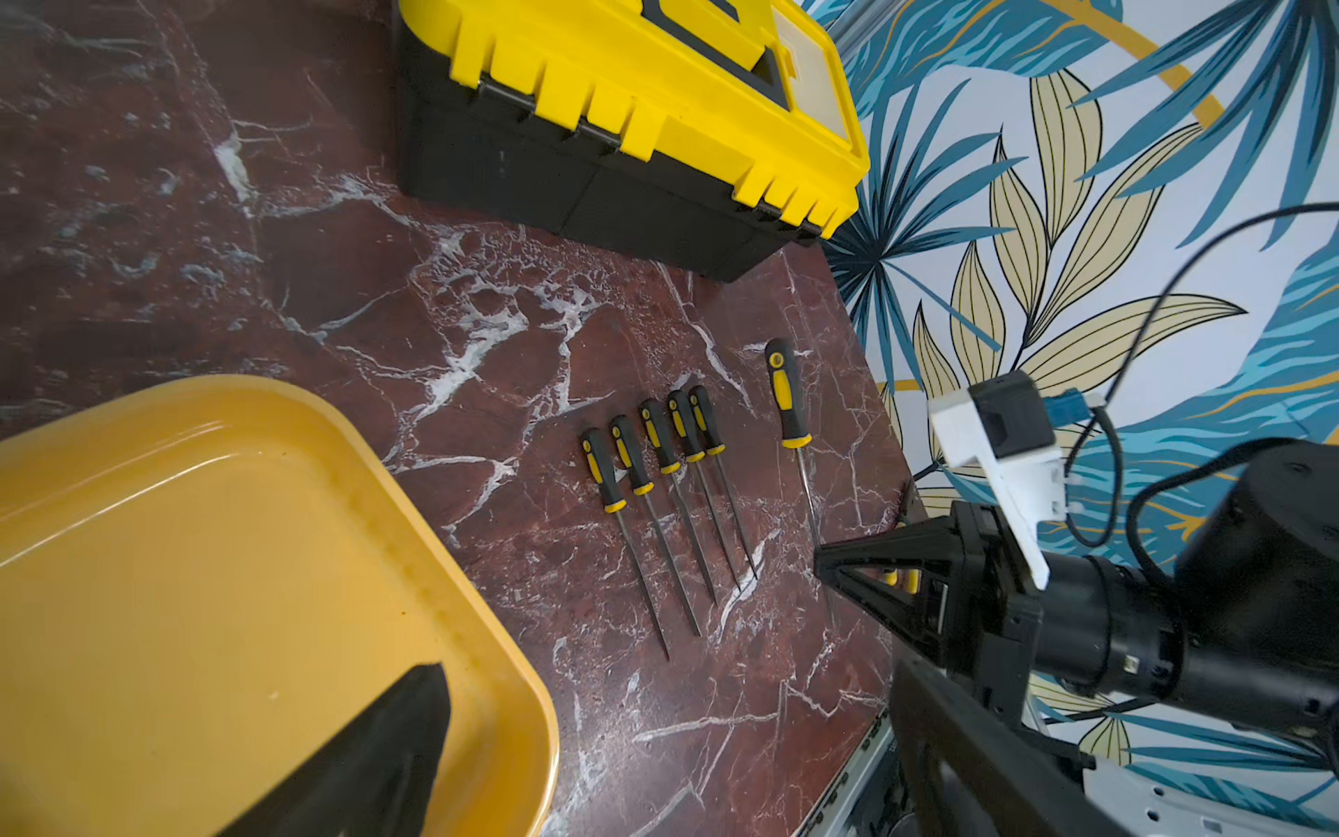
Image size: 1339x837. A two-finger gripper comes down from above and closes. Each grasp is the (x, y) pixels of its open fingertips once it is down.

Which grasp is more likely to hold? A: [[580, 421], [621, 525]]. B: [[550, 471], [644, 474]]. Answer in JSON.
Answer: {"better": "A", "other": "blocked"}

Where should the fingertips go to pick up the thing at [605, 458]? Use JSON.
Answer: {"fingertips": [[574, 421], [624, 525]]}

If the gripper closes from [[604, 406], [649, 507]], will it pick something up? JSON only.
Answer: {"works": true}

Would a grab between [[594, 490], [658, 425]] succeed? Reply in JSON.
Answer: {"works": false, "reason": "blocked"}

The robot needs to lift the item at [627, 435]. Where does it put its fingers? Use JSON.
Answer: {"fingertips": [[610, 403], [645, 510]]}

